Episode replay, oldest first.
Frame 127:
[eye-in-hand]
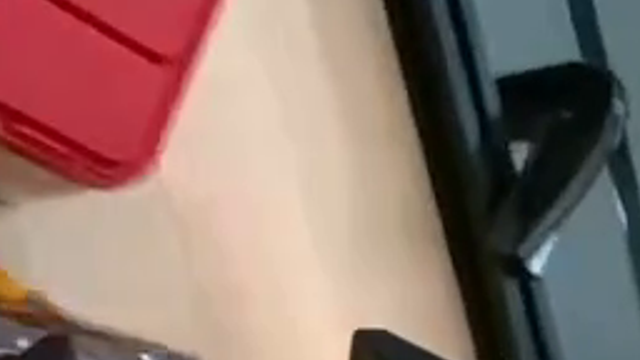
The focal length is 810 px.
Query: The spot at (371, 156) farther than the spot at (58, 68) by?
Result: 0.156 m
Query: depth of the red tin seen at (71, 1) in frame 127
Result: 0.152 m
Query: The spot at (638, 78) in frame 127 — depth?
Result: 1.939 m
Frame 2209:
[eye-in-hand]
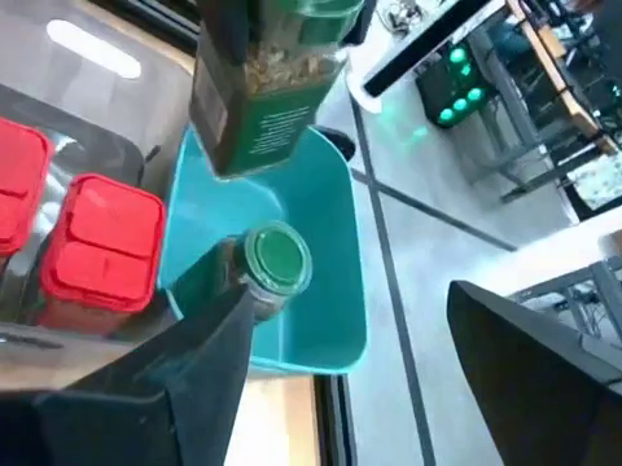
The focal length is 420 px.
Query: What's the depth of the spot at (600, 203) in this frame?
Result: 4.048 m
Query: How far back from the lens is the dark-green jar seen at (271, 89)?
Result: 0.137 m
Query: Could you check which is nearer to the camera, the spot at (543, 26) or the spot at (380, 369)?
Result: The spot at (380, 369)
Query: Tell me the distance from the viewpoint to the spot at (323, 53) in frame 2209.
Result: 0.134 m
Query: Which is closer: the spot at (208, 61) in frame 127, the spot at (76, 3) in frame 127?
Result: The spot at (76, 3) in frame 127
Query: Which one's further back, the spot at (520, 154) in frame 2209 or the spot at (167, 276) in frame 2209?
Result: The spot at (520, 154) in frame 2209
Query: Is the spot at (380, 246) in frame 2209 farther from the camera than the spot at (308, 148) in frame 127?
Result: Yes
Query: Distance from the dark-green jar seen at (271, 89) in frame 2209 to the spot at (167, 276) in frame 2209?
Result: 0.207 m
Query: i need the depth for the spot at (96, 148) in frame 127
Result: 0.152 m
